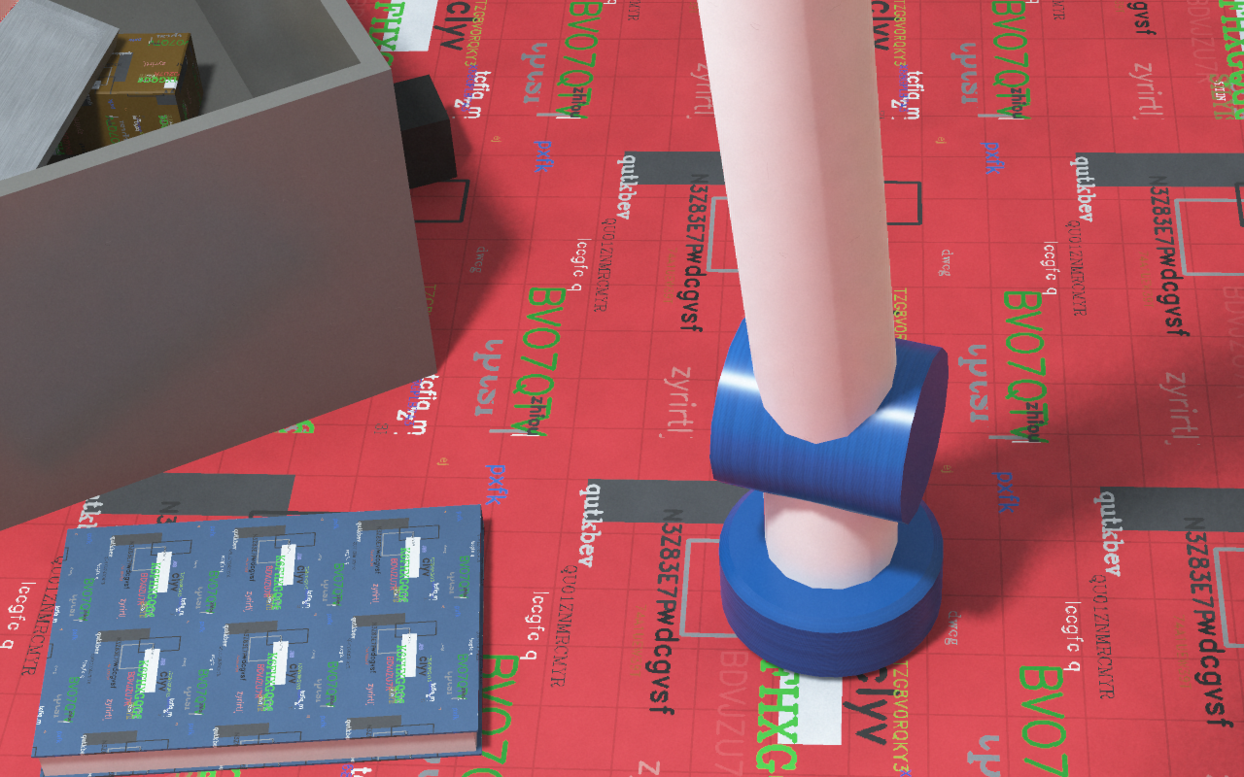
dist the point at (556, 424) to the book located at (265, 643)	0.17 m
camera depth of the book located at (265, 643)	1.04 m
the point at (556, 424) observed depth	1.13 m
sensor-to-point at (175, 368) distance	1.09 m
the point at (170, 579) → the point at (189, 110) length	0.30 m
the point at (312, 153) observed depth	1.05 m
